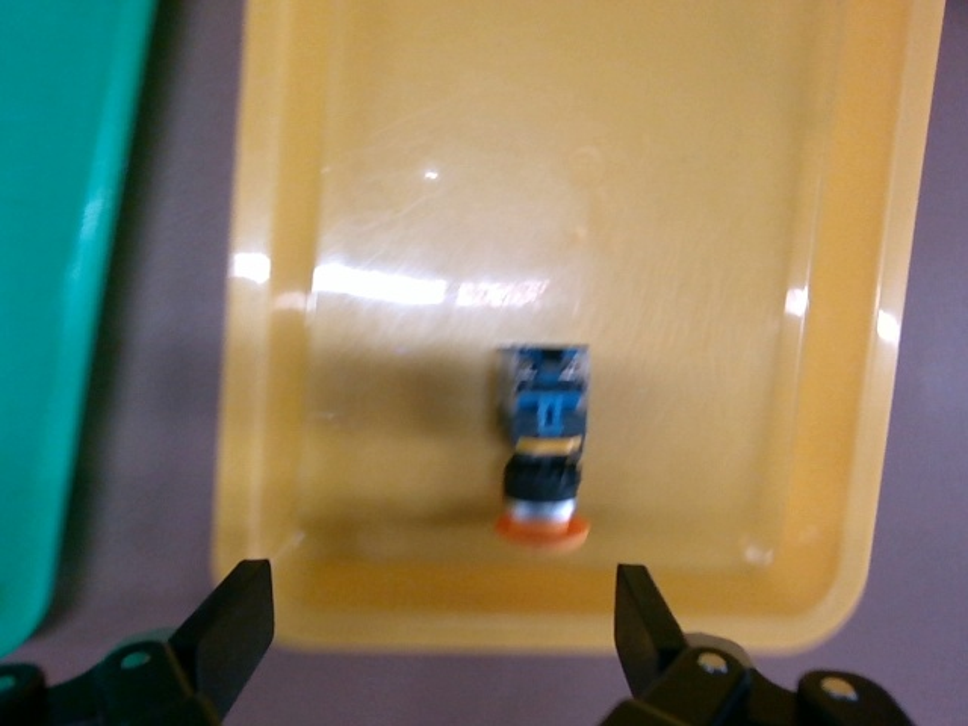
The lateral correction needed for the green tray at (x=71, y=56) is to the left.
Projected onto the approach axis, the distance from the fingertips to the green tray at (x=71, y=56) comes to 7.6 centimetres.
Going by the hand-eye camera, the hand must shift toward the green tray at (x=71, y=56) up.
